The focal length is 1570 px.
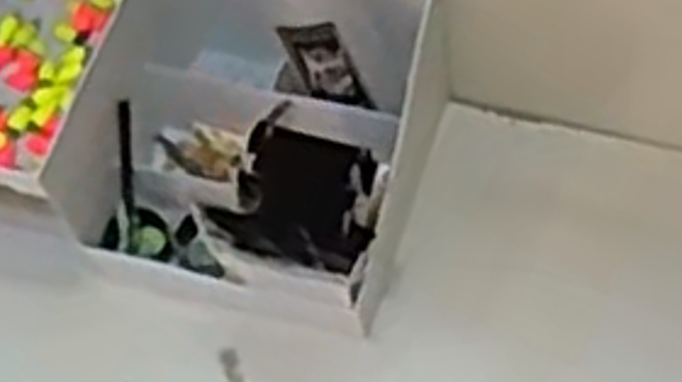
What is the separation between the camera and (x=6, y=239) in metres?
0.780

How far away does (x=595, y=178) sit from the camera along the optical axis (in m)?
0.765

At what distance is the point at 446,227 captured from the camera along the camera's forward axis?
2.526 feet

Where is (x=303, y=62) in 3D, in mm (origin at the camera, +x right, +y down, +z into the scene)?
(-18, -61, 747)

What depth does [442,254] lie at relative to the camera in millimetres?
764

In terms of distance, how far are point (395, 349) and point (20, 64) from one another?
221 millimetres

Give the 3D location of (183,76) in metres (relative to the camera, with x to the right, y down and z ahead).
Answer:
(-0.080, -0.059, 0.807)

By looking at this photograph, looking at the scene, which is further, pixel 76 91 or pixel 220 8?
pixel 220 8

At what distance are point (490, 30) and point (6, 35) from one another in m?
0.230

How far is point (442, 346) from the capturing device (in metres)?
0.739

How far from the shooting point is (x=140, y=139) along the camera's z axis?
2.598 feet

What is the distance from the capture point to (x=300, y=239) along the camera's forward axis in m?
0.665

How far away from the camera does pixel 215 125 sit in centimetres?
82.5

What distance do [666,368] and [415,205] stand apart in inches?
5.82

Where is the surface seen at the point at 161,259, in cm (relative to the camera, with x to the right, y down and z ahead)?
(-8.7, 3.3, 77.5)

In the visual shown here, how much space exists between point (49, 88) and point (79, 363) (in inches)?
5.19

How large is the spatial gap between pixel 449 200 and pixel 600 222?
0.249 ft

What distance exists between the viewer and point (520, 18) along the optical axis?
0.748 metres
